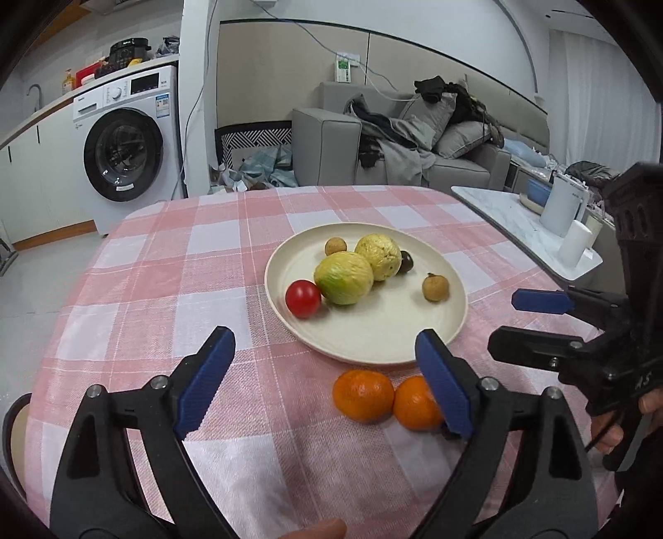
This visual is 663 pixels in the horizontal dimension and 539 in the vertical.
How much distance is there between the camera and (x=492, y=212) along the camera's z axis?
719mm

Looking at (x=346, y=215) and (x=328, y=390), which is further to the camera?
(x=346, y=215)

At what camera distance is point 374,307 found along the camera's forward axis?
0.770 feet

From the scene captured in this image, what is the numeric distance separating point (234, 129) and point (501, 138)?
69.06 inches

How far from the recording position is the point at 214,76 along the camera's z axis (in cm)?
111.8

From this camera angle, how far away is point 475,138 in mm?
1294

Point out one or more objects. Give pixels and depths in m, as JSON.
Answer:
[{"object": "counter", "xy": [137, 265], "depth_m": 0.256}]

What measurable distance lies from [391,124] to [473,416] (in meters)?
1.404

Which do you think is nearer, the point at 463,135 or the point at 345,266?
the point at 345,266

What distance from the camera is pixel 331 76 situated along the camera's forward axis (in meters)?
1.419

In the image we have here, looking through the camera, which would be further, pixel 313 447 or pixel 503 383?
pixel 503 383

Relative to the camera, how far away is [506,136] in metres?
1.905

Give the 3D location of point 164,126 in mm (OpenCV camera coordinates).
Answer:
(-733, -610, 879)

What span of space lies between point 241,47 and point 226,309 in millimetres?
1733

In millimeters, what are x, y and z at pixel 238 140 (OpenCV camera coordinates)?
(-573, -792, 1502)

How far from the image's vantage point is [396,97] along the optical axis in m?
1.505

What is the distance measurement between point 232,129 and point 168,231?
4.698 feet

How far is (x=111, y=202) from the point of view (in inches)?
37.67
